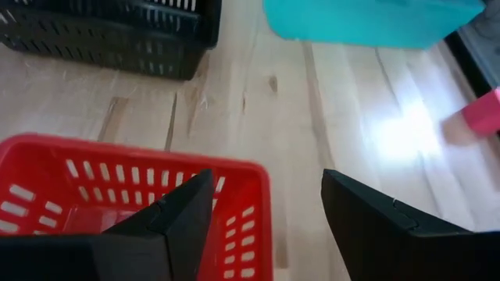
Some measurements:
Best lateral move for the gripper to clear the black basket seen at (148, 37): right.
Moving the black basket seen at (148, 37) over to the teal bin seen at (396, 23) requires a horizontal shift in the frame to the right.
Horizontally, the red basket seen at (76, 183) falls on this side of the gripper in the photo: left
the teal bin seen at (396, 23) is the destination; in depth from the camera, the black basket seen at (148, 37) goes farther
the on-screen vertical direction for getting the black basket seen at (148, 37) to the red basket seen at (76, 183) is down
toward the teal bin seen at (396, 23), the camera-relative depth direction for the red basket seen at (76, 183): farther
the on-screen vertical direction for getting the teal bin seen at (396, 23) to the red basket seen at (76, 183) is down
